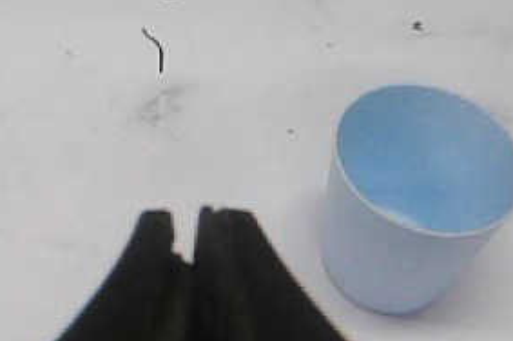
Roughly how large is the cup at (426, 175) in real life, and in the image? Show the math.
Physical size: about 9.8 cm
Edge pixels: (404, 313), (440, 91)
Apparent size = sqrt((440 - 404)^2 + (313 - 91)^2) = 225 px
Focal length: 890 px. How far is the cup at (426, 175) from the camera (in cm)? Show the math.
Depth = focal length * physical size / apparent size = 890 * 9.8 / 225 = 38.8 cm
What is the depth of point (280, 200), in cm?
43.3
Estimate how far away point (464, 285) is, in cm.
40.9
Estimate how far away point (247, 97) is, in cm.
47.5
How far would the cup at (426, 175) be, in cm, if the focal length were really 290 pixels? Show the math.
Depth = focal length * physical size / apparent size = 290 * 9.8 / 225 = 12.6 cm
